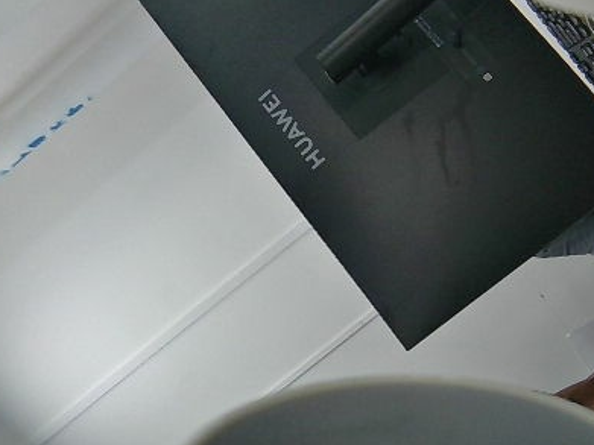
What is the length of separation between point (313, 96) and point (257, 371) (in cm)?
205.7

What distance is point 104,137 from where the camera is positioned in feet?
8.477

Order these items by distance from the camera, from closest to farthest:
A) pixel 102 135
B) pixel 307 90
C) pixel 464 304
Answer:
pixel 464 304, pixel 307 90, pixel 102 135

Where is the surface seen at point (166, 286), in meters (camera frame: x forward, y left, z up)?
(2.659, 0.487, -0.240)

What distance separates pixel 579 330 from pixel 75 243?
1820mm

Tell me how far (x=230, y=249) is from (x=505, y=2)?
197.1 centimetres

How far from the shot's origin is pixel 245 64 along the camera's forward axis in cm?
80.6

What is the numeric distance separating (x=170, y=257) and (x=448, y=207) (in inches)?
79.52

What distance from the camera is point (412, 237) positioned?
0.731 metres

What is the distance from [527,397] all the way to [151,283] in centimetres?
259.7

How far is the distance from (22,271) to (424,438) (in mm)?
2716

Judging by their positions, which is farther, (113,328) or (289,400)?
(113,328)

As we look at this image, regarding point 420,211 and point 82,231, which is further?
point 82,231

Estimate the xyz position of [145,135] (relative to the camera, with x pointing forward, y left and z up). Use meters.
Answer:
(2.580, 0.541, 0.308)

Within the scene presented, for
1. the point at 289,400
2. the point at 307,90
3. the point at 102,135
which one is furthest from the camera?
the point at 102,135

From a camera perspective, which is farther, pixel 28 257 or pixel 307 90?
pixel 28 257

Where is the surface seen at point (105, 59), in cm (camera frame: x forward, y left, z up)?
(215.3, 56.3, 47.9)

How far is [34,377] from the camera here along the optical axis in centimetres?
270.7

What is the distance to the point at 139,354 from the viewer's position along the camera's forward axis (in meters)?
2.688

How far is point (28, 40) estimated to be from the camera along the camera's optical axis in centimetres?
193.4

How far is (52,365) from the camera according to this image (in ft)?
8.860

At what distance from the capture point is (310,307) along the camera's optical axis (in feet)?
8.732

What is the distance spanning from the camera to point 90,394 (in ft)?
8.863
